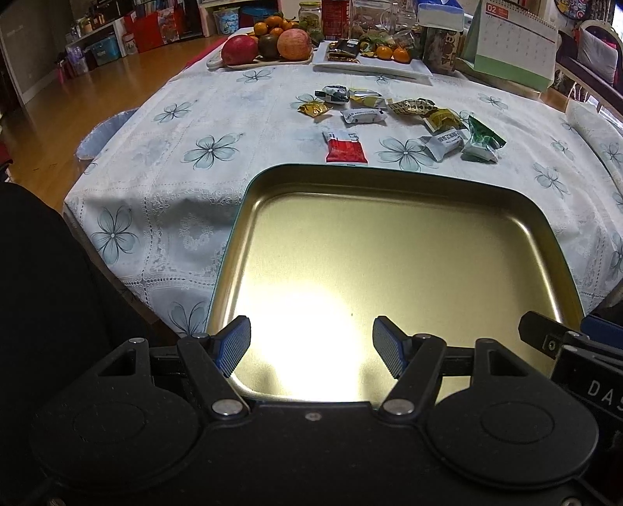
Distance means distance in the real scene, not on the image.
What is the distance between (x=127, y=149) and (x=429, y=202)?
0.44m

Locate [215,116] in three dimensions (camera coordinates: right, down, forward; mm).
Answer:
(-159, -220, 406)

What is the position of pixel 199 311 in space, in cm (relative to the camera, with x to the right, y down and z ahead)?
(-12.0, 6.0, 28.3)

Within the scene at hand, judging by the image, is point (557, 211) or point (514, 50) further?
point (514, 50)

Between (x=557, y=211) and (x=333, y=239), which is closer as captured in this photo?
(x=333, y=239)

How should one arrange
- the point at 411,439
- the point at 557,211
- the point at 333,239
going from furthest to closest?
the point at 557,211, the point at 333,239, the point at 411,439

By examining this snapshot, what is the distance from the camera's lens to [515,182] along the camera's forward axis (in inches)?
12.64

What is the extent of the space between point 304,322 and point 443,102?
0.47 m

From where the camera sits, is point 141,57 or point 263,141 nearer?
point 263,141

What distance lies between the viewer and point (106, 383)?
0.06 metres

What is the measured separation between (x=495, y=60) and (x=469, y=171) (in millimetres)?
446

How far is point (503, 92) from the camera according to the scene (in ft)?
1.70

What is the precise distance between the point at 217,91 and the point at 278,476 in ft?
1.90

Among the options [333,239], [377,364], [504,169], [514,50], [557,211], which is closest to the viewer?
[377,364]

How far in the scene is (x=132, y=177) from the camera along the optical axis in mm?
328

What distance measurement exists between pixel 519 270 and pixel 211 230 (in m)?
0.34

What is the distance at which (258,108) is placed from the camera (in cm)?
41.4

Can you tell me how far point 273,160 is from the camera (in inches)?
13.11

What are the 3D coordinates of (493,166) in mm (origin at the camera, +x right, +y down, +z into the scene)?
(252, -124, 339)

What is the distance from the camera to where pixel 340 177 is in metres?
0.28

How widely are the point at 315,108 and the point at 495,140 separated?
0.872 ft

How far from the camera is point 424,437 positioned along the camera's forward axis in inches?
1.94

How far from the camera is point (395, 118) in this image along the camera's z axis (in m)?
0.40
